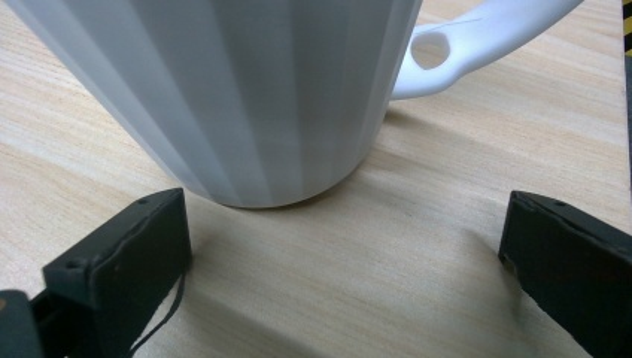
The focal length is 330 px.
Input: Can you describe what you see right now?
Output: A large pale grey, cup-like object with flat vertical facets stands on a light wood-grained surface. A smooth white handle-like piece with an oval hole extends from beside it to the upper right. My two dark gripper fingers show at the lower left and right.
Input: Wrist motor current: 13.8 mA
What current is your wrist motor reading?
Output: 13.8 mA
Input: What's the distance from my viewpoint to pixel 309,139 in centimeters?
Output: 7.1cm.
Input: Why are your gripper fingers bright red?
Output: They aren't red; they're black.
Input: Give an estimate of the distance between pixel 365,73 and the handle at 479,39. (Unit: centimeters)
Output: 4.9cm.
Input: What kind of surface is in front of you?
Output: A light, wood-grained tabletop
